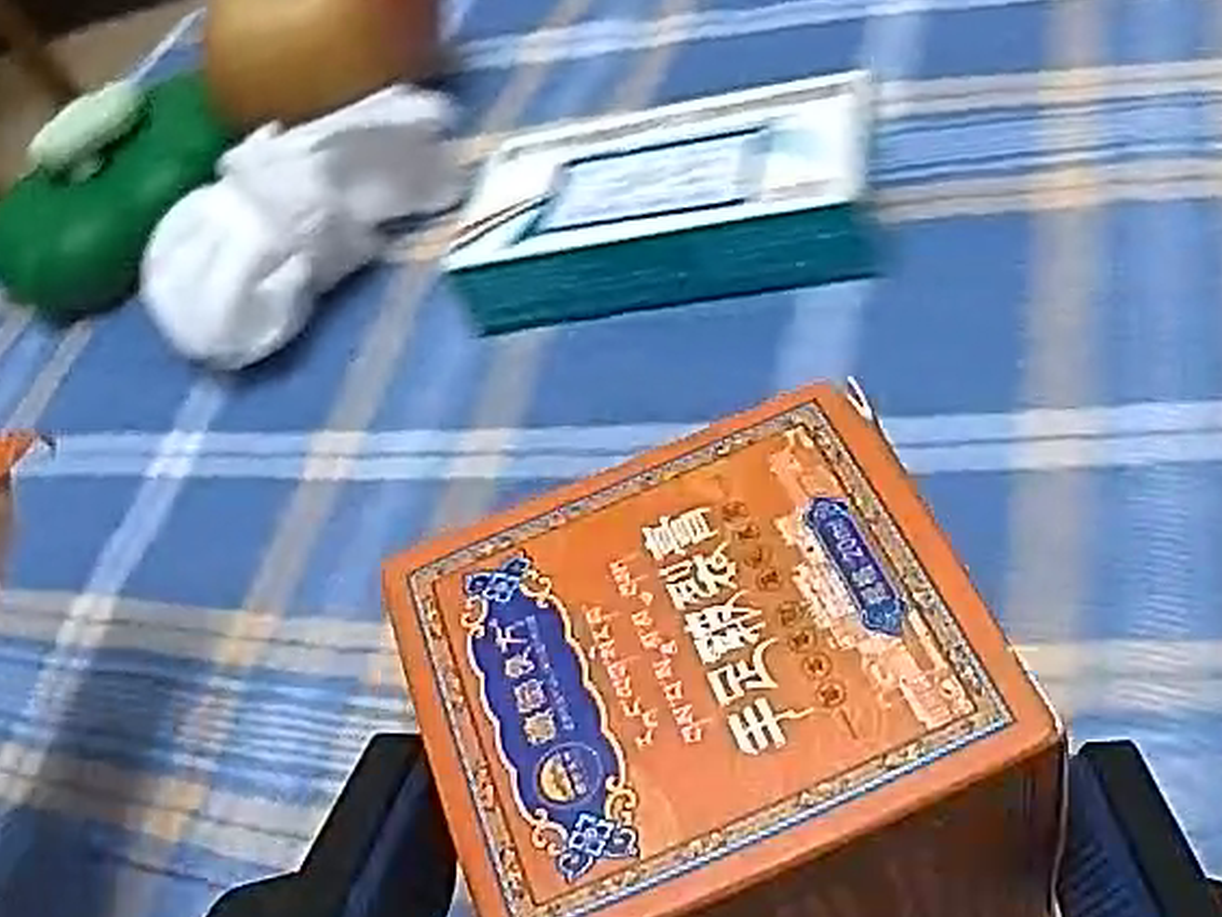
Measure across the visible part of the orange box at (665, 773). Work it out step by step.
True size: about 4.6 cm
Edges: (458, 858), (1001, 637)
Size in the image = sqrt((1001 - 458)^2 + (858 - 637)^2) = 586 px
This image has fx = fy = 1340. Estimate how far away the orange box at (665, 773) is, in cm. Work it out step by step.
Distance = focal length * true size / size in the image = 1340 * 4.6 / 586 = 10.5 cm
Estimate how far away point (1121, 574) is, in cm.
20.5
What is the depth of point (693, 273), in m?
0.270
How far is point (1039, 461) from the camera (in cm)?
22.4
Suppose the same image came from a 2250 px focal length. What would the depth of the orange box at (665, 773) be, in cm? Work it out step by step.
Distance = focal length * true size / size in the image = 2250 * 4.6 / 586 = 17.7 cm
